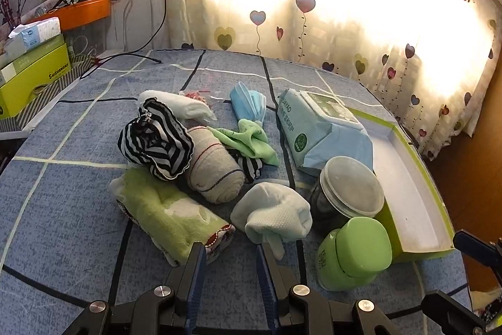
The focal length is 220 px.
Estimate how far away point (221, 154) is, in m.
0.200
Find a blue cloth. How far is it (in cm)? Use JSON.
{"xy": [53, 221], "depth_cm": 17.9}
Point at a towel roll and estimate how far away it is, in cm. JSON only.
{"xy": [174, 218], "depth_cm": 16.4}
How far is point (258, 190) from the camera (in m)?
0.185
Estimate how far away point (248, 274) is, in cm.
17.8
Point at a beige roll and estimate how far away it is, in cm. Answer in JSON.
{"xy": [215, 165], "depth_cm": 19.2}
